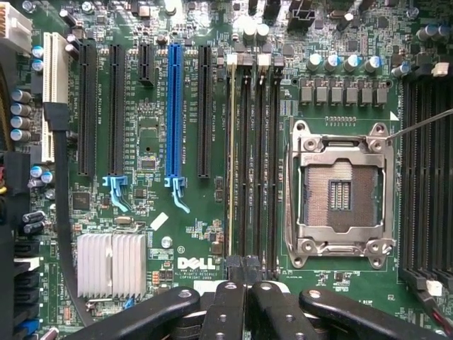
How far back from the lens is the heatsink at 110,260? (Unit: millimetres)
190 millimetres.
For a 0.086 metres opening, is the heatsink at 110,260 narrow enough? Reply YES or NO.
YES.
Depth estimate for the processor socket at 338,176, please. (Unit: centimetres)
19.3 centimetres.
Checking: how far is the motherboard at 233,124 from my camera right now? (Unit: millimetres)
193 millimetres.
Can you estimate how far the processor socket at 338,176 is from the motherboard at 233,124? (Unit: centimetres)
8.1 centimetres.
